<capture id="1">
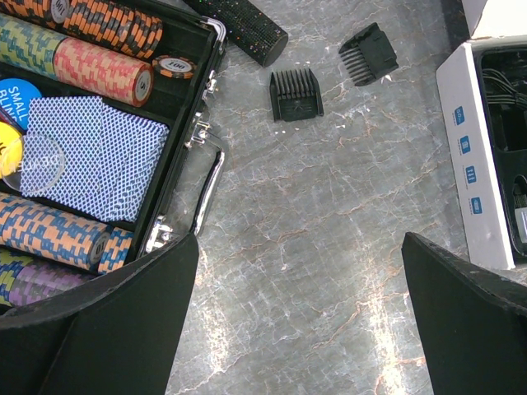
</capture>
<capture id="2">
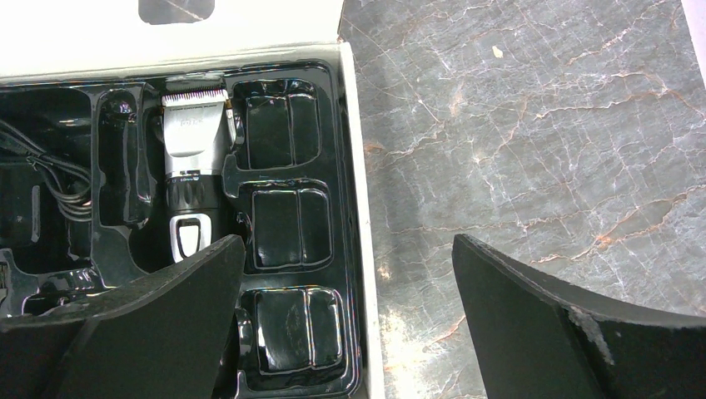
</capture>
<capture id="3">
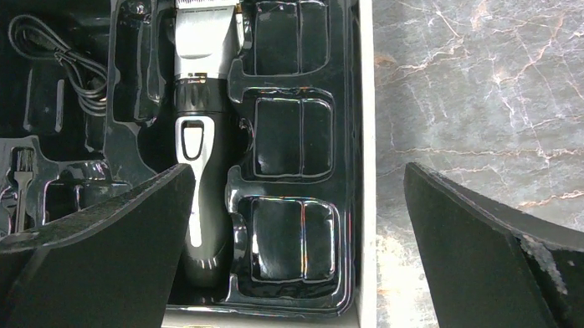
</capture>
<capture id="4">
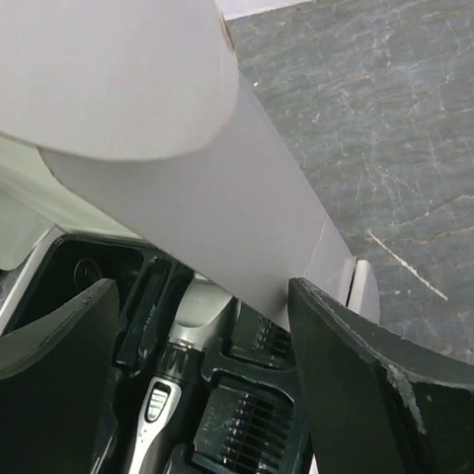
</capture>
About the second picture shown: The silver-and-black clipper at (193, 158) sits 11.9 cm from the gripper's fingertips.
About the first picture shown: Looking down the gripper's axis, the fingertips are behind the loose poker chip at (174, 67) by 21.5 cm.
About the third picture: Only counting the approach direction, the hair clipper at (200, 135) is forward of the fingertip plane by 4.7 cm.
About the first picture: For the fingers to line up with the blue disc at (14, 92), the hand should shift 25.6 cm left.
